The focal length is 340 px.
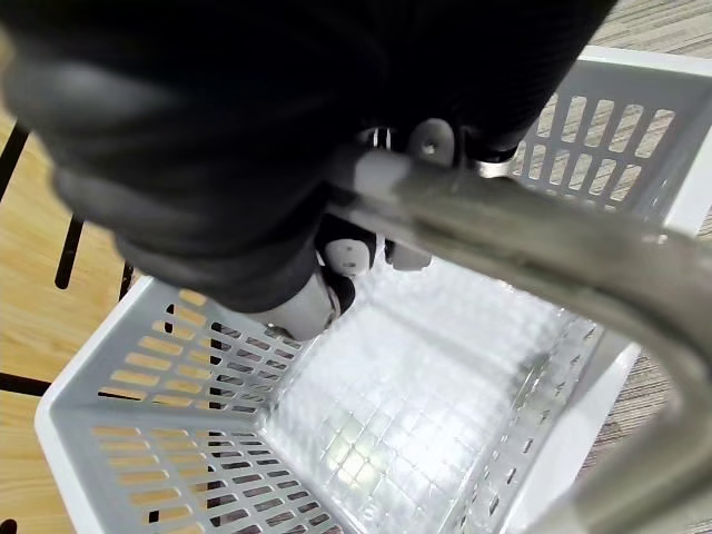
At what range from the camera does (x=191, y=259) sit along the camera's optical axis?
2.43 inches

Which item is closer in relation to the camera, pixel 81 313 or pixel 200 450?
pixel 200 450

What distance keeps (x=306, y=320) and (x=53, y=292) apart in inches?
18.32

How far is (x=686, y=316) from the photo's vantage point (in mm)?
40

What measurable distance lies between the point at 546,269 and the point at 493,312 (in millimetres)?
277

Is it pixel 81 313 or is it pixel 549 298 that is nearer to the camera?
pixel 549 298

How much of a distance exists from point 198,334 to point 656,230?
27.0cm

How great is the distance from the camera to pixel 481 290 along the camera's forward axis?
0.313 meters

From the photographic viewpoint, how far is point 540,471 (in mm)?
118

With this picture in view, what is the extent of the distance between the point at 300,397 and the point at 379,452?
0.310 ft

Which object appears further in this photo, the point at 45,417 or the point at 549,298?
the point at 45,417

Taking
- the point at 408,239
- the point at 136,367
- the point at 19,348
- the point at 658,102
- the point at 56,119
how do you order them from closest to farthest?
the point at 56,119
the point at 408,239
the point at 658,102
the point at 136,367
the point at 19,348

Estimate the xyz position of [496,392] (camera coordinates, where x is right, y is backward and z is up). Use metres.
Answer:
(0.126, -0.283, -0.095)

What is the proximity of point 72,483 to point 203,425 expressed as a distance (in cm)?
11.2

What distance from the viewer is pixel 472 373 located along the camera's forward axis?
0.295 m

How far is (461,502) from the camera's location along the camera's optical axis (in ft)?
0.875

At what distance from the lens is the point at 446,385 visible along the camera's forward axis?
0.299 meters

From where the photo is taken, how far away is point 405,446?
11.65 inches

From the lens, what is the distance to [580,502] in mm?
73

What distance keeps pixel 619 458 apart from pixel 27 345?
0.497 metres

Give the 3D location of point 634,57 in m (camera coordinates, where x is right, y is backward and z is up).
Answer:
(0.144, -0.165, 0.112)

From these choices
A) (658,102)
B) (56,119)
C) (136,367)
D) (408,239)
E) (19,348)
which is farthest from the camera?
(19,348)

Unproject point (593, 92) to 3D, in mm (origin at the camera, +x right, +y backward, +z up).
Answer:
(139, -188, 106)
